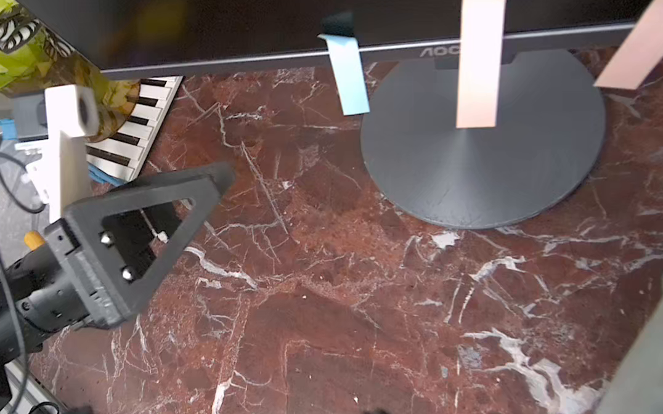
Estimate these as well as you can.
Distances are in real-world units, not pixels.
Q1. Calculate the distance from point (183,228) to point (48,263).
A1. 104 millimetres

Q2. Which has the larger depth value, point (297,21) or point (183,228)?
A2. point (297,21)

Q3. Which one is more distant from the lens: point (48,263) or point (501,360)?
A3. point (501,360)

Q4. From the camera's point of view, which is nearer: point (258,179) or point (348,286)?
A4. point (348,286)

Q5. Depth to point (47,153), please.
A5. 226 millimetres

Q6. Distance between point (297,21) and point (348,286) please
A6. 249 millimetres

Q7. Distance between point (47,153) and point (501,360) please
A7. 373 millimetres

